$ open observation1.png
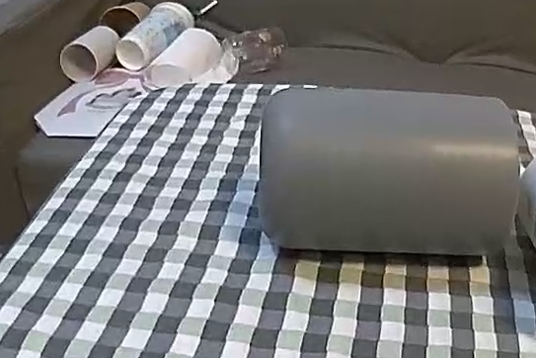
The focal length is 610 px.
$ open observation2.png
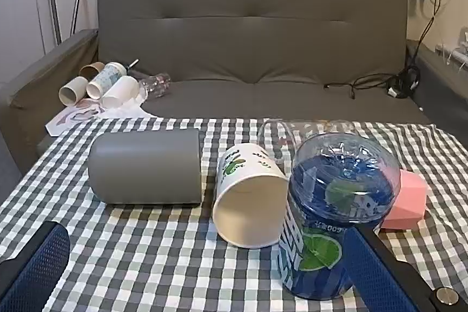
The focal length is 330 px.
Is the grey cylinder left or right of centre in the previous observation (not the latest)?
Right.
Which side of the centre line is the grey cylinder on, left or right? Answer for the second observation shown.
Left.
